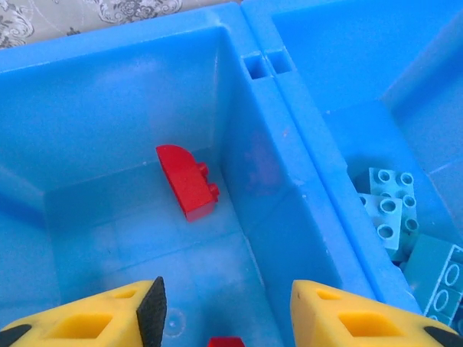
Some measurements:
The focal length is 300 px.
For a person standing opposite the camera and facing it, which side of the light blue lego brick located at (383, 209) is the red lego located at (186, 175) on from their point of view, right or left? right
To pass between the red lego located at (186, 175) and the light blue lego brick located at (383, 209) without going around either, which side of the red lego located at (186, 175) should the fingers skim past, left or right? right
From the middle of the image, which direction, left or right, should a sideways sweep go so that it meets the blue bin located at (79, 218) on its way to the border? left
